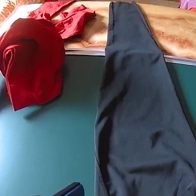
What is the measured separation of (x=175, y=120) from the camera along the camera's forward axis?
32.4cm

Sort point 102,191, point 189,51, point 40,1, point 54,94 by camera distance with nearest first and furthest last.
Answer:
point 102,191
point 54,94
point 189,51
point 40,1

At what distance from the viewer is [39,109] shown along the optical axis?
14.71 inches

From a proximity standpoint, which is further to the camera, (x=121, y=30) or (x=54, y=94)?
(x=121, y=30)

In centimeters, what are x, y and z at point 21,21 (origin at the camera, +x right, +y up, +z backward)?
(-15.3, 14.8, -37.8)

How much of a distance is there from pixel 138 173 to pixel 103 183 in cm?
5.2

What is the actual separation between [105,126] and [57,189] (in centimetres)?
12.1

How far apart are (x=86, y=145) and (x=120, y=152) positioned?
0.054m

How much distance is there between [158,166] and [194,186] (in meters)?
0.058

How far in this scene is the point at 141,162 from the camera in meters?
0.288

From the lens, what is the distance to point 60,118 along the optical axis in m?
0.356

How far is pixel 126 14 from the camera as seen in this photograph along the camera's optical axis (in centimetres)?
59.2

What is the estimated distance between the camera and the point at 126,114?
34.6 cm

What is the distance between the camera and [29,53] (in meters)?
0.387

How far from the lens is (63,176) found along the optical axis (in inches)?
11.48

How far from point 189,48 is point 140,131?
0.279 m

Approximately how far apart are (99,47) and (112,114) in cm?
21.3

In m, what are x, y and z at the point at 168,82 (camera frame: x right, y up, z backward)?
(0.128, 0.030, -0.377)

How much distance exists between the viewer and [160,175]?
27.2 centimetres

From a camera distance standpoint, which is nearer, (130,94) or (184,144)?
(184,144)

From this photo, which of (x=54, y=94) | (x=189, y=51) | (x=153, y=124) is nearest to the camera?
(x=153, y=124)

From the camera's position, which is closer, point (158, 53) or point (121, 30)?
point (158, 53)

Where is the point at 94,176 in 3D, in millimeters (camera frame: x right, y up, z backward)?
(-7, -106, -281)
